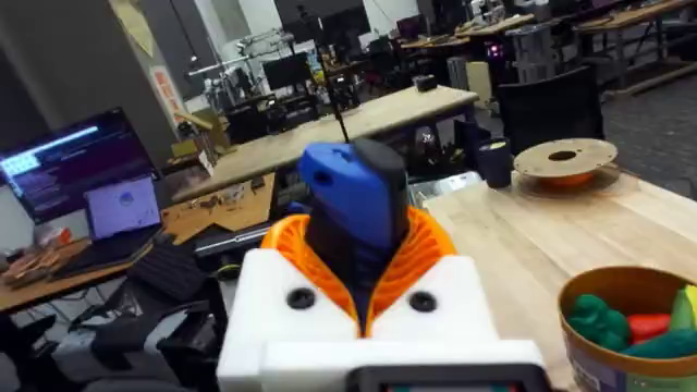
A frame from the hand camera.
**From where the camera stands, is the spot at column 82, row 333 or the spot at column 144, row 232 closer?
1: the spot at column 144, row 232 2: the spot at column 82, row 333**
2

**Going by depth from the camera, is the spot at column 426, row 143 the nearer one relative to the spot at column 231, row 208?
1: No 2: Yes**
1

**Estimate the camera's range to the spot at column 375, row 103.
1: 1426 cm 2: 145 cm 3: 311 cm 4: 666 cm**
3

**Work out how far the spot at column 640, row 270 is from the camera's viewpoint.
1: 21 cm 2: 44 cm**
2

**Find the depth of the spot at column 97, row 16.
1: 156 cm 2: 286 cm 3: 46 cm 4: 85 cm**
2

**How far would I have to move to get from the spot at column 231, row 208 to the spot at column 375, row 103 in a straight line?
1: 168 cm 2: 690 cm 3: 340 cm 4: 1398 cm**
1

